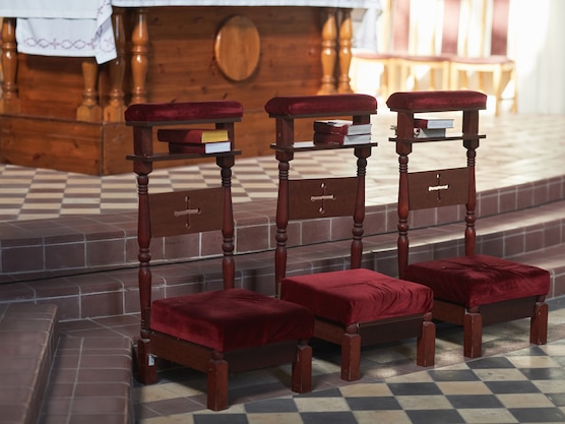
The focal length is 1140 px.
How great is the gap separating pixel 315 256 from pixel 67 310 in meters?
1.39

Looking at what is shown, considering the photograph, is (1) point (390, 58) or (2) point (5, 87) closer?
(2) point (5, 87)

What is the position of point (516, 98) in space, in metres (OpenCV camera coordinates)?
(2.49, -1.21, 12.14)

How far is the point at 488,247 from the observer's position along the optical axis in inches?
255

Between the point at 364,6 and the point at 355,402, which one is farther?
the point at 364,6

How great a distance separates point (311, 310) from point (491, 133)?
5.55m

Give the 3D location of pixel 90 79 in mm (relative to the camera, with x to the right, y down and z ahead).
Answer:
(-1233, -850, 7365)

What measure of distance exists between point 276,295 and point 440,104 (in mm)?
1217

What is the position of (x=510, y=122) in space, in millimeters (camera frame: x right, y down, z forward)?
(2227, -873, 11154)

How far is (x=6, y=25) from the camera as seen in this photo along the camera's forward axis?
24.9 ft

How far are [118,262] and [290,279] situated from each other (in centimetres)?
94

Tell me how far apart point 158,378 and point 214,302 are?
1.62 feet

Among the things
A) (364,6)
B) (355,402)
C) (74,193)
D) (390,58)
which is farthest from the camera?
(390,58)

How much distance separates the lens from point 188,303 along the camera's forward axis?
4.61 meters

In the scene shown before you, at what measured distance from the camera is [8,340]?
14.3 feet

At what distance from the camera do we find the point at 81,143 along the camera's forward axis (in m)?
7.41

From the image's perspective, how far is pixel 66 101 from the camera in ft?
24.9

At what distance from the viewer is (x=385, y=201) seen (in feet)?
21.3

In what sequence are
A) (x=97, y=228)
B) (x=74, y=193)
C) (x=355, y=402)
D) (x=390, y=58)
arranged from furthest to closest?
(x=390, y=58)
(x=74, y=193)
(x=97, y=228)
(x=355, y=402)

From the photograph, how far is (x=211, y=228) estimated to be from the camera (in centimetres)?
491

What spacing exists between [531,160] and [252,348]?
174 inches

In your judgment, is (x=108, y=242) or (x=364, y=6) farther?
(x=364, y=6)

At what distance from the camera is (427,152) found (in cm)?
873
